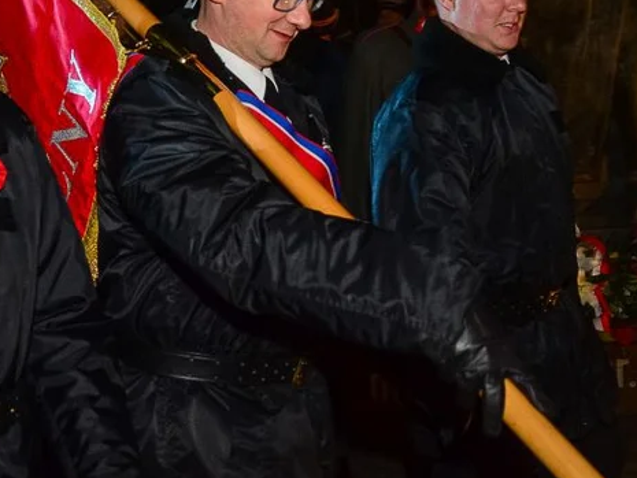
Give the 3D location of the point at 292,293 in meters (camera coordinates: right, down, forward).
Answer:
(-0.05, 0.10, 2.43)

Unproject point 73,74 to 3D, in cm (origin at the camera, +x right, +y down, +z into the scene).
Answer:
(-60, -40, 309)

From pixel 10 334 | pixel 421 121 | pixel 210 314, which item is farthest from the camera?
pixel 421 121

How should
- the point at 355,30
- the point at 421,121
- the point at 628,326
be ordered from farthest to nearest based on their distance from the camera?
the point at 355,30
the point at 628,326
the point at 421,121

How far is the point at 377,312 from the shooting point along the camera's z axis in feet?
7.69

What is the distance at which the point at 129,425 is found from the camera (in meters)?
2.69

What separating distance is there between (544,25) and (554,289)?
14.2 ft

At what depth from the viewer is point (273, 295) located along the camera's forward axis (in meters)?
2.46

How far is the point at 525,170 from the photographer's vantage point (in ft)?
12.1

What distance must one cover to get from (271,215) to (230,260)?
122 mm

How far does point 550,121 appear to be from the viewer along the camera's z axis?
3.83 metres

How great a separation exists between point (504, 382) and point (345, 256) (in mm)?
368

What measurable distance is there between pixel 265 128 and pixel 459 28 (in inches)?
46.2

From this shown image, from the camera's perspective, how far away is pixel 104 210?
9.97 ft

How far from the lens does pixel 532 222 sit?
368 centimetres

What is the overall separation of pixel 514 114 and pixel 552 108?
7.6 inches

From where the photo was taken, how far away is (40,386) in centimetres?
264

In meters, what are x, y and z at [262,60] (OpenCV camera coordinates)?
(-0.14, -0.43, 3.09)

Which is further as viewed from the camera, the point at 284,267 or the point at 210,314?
the point at 210,314

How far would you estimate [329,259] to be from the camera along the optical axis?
2.40 m

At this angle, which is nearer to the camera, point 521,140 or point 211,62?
point 211,62

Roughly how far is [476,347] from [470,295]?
0.10 metres

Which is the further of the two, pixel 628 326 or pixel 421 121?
pixel 628 326
